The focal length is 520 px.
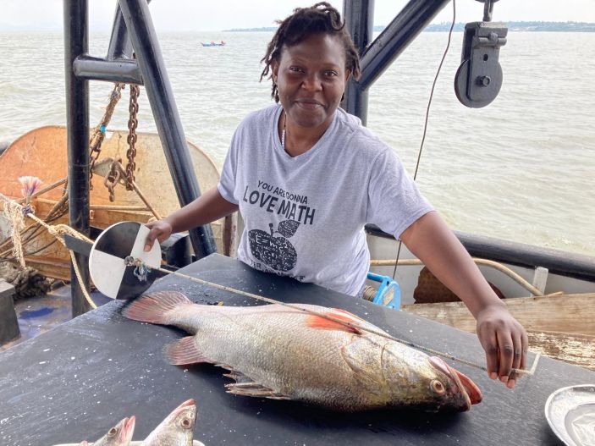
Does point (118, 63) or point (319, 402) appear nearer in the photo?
point (319, 402)

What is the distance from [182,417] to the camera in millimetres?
1335

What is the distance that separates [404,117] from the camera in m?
16.7

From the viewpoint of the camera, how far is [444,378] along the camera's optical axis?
1555mm

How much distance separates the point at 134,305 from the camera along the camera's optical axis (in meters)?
2.09

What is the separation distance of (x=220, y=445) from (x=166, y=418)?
0.54 feet

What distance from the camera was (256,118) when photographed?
2.48 m

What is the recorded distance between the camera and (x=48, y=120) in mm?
13906

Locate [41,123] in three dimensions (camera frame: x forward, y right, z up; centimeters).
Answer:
(1367, -667, 261)

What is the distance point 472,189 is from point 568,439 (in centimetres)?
1098

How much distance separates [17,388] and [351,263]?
141cm

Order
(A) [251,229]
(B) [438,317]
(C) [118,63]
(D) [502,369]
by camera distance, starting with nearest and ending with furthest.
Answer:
1. (D) [502,369]
2. (A) [251,229]
3. (C) [118,63]
4. (B) [438,317]

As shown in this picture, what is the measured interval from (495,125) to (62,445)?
1671 cm

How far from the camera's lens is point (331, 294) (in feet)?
7.23

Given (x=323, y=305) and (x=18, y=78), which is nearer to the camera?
(x=323, y=305)

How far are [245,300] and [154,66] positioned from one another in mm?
1606

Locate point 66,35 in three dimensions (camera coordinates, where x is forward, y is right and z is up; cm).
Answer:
(324, -143, 116)

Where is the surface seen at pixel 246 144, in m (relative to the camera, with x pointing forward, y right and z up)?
(2.43, -0.24, 0.37)

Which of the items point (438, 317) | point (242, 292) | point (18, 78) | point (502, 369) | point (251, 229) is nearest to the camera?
point (502, 369)

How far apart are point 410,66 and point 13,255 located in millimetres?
28233

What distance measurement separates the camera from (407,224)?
1.94 metres

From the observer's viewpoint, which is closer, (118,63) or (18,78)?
(118,63)

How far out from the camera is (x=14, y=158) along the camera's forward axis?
524cm
